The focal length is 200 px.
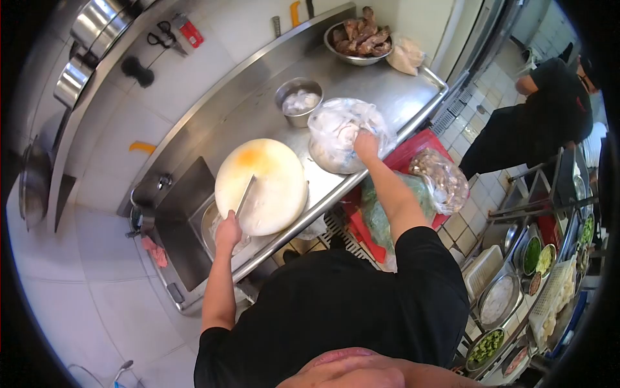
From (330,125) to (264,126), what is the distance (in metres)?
0.44

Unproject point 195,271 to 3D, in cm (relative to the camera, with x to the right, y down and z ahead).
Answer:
(-81.6, 62.0, 114.2)

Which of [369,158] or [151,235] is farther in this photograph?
[151,235]

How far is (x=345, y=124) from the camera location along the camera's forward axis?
2.425 feet

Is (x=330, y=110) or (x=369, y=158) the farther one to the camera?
(x=330, y=110)

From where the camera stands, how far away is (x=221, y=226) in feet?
1.90

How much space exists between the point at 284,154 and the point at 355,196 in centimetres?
40.3

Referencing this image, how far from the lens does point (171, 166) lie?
85.2 cm

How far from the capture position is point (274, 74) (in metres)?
0.90

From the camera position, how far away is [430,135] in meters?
0.89

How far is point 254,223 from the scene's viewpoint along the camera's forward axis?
27.22 inches

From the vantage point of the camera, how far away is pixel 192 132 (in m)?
0.83

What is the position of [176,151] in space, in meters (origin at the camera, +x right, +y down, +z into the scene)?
(-0.677, -0.162, 0.829)

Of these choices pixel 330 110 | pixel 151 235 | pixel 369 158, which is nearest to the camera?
pixel 369 158

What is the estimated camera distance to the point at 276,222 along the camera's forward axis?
69.0 centimetres

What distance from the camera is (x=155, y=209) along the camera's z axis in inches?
34.90

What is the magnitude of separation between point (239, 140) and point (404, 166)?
0.89 meters

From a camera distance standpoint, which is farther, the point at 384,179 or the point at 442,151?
the point at 442,151

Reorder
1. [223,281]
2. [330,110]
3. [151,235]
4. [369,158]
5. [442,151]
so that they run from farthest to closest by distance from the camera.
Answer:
1. [442,151]
2. [151,235]
3. [330,110]
4. [369,158]
5. [223,281]

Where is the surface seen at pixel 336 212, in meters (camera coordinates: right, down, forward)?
(0.188, 0.212, 1.435)

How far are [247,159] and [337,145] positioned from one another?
339 millimetres

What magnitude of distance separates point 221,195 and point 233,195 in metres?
0.06

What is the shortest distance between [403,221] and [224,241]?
489 millimetres
